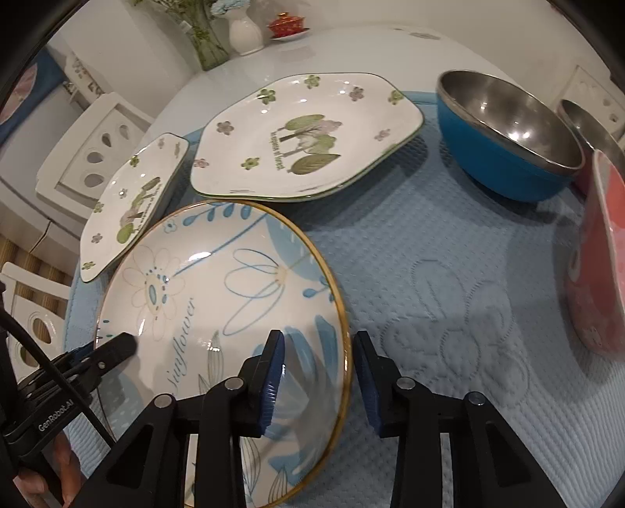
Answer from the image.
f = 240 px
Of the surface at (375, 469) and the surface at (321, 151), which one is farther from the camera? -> the surface at (321, 151)
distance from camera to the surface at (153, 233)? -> around 162 millimetres
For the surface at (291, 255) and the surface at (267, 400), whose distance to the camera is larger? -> the surface at (291, 255)
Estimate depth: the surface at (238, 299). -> around 149 millimetres
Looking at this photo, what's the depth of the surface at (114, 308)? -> around 152 millimetres
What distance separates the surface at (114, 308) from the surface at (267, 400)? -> around 173 millimetres
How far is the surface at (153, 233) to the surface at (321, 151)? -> around 155 millimetres
